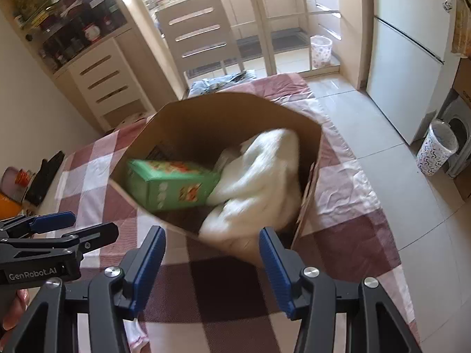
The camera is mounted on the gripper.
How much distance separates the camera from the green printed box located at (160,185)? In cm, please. Somewhere near 22.3 cm.
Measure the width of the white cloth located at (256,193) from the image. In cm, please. Maybe 9.7 cm.
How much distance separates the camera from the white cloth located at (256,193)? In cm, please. Approximately 19.9 cm.
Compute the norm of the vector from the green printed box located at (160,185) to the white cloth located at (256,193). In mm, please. That's roughly 100 mm.
